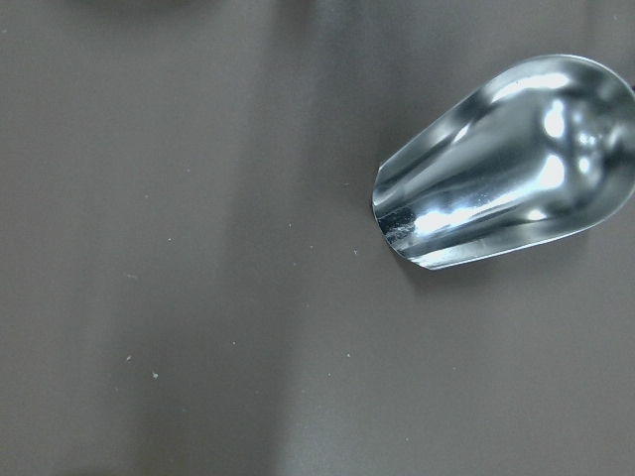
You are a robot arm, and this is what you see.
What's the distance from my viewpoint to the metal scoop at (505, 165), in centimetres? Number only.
26
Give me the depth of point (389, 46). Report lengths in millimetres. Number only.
296
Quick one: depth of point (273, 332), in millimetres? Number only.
286
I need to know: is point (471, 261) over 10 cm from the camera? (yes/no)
Yes.
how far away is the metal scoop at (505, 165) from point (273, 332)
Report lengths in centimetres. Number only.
17
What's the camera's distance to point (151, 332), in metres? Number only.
0.29
